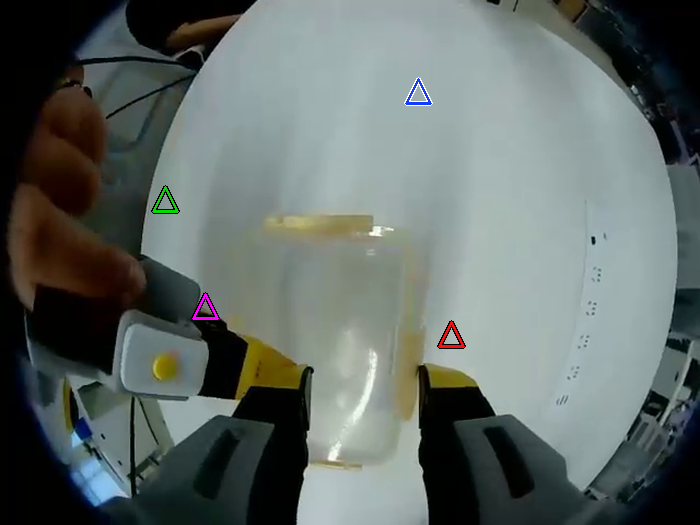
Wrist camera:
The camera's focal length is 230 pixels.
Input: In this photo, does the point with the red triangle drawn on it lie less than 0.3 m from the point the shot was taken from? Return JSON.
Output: {"answer": true}
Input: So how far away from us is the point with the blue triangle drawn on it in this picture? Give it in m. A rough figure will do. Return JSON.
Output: {"answer_m": 0.18}
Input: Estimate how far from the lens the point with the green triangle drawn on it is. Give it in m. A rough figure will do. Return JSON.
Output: {"answer_m": 0.21}
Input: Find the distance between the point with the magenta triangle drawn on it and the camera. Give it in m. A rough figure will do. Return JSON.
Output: {"answer_m": 0.21}
